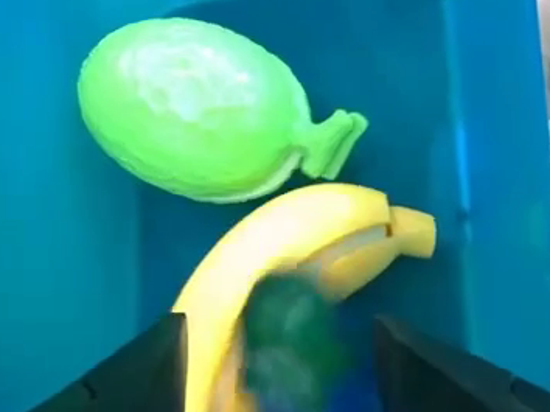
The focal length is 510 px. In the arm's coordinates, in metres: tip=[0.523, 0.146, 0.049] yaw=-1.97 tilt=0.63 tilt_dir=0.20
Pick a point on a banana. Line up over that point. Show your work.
Banana: at (213, 300)
Where the gripper would land: (295, 334)
Offset right in the image ≈ -0.017 m
Offset up in the image ≈ 0.007 m
Image right, in the arm's axes = (cos(yaw), sin(yaw)) = (cos(-1.97), sin(-1.97)) = (-0.389, -0.921)
Image up, in the arm's axes = (-sin(yaw), cos(yaw)) = (0.921, -0.389)
Move = offset right × image right + offset up × image up = -0.017 × (-0.389, -0.921) + 0.007 × (0.921, -0.389) = (0.013, 0.013) m
Target = tip + move = (0.523, 0.146) + (0.013, 0.013) = (0.536, 0.159) m
Length of the move = √(0.013² + 0.013²) = 0.018 m
Lined up to begin with (within 0.02 m)? 0.018 < 0.02, so yes
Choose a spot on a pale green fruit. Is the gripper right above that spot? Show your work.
Pale green fruit: at (193, 112)
Where the gripper would land: (295, 334)
Offset right in the image ≈ -0.027 m
Offset up in the image ≈ 0.056 m
Image right, in the arm's axes = (cos(yaw), sin(yaw)) = (cos(-1.97), sin(-1.97)) = (-0.389, -0.921)
Image up, in the arm's axes = (-sin(yaw), cos(yaw)) = (0.921, -0.389)
Move = offset right × image right + offset up × image up = -0.027 × (-0.389, -0.921) + 0.056 × (0.921, -0.389) = (0.062, 0.003) m
Target = tip + move = (0.523, 0.146) + (0.062, 0.003) = (0.585, 0.149) m
Length of the move = √(0.062² + 0.003²) = 0.062 m
Lined up (within 0.02 m)? 0.062 ≥ 0.02, so no
